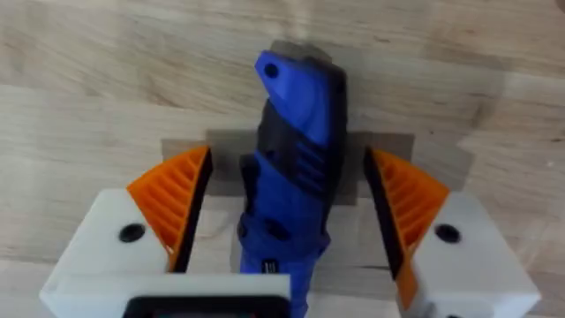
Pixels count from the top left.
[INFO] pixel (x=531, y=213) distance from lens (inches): 8.6
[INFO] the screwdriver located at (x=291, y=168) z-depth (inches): 6.6
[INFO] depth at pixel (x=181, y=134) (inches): 7.9
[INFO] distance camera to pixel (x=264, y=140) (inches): 7.5
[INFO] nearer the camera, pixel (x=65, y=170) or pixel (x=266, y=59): pixel (x=266, y=59)
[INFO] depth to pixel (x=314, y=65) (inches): 7.0
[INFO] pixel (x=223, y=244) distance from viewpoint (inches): 9.1
